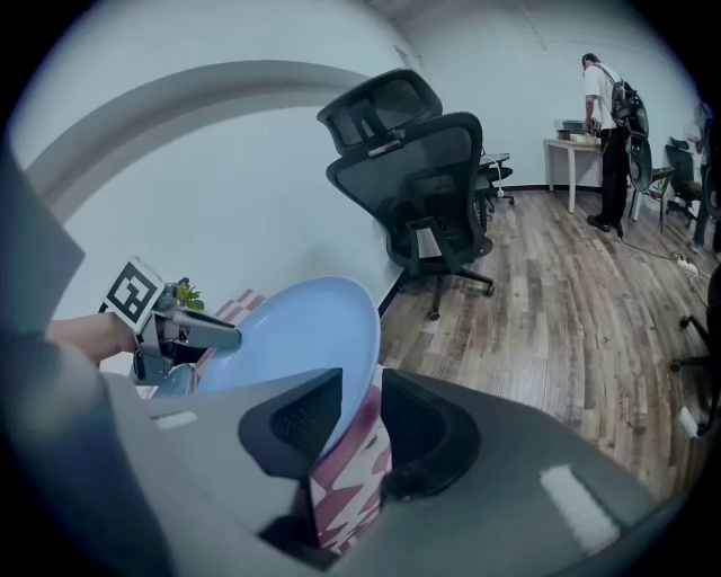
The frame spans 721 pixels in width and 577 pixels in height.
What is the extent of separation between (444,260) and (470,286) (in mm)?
432

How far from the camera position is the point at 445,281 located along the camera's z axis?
1113 millimetres

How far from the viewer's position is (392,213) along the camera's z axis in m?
0.669

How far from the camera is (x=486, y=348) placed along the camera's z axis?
2.213 feet

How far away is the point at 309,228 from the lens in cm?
70.1

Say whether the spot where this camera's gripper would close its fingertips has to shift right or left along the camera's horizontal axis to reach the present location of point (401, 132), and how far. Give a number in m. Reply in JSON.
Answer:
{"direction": "right", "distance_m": 0.104}

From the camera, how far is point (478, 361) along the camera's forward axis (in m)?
0.655

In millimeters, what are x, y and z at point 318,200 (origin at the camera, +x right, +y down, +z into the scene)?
(-204, -395, 718)

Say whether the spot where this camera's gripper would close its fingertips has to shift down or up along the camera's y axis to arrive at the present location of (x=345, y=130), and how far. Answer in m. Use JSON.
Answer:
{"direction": "up", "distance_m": 0.506}

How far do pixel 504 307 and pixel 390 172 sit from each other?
0.890 metres

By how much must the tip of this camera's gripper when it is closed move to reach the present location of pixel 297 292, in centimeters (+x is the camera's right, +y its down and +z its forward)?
(-7.2, -4.5, 9.2)

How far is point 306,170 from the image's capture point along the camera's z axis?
0.656 metres

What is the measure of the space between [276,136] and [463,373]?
51.63 inches

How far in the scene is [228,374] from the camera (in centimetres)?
16.1

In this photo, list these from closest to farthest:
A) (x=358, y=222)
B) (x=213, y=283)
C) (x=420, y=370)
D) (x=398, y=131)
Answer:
(x=398, y=131) → (x=213, y=283) → (x=420, y=370) → (x=358, y=222)

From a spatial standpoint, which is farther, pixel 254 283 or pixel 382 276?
pixel 382 276

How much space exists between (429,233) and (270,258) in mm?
629

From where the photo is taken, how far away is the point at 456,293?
99.4 cm

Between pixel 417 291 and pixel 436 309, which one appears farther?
pixel 417 291

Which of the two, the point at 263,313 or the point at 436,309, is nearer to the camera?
the point at 263,313

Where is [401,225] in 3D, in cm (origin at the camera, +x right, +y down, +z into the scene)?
(17.2, -26.5, 71.8)

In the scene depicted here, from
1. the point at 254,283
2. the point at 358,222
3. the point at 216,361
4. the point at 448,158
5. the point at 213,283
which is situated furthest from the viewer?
the point at 358,222

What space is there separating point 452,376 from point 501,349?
0.269 metres

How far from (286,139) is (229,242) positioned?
0.511m

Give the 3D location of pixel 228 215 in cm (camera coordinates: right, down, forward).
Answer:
(-46.1, -24.0, 46.7)

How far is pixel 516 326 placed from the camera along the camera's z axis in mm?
664

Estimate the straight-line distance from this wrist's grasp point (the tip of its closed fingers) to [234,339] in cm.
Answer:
17.6
